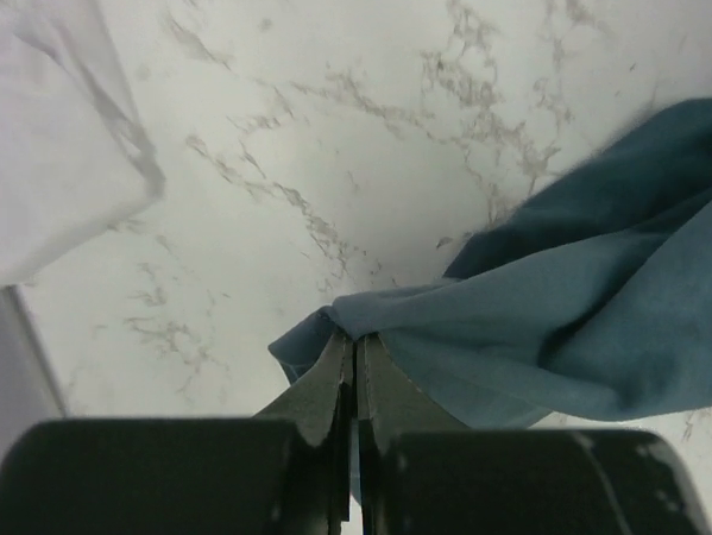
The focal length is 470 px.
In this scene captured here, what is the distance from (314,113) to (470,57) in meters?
0.130

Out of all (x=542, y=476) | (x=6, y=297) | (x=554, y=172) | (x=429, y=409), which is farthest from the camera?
(x=6, y=297)

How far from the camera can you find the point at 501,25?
1.193ft

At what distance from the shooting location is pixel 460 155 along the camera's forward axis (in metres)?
0.366

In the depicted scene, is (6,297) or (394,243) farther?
(6,297)

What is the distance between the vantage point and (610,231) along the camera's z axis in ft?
1.084

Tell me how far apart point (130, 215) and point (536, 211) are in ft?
1.078

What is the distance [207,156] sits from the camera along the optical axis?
387 mm

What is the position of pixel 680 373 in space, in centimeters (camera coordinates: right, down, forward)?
(16.7, 5.5, 23.5)

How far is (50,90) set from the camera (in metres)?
0.356

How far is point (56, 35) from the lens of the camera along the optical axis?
1.181 feet

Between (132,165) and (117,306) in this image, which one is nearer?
(132,165)

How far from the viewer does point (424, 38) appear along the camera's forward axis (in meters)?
0.370

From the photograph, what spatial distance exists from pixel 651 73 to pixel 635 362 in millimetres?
244

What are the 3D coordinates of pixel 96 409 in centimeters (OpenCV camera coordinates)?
(-22.1, 12.1, 39.4)

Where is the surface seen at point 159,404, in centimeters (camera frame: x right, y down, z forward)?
(-16.5, 11.5, 38.9)

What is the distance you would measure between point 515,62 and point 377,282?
203 mm

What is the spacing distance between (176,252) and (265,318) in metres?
0.093

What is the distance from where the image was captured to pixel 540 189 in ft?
1.179

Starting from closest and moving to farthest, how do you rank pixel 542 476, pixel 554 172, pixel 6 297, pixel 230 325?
pixel 542 476, pixel 554 172, pixel 230 325, pixel 6 297

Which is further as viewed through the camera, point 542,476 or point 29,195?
point 29,195

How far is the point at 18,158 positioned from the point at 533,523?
43.9 cm

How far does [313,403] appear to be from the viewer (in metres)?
0.084
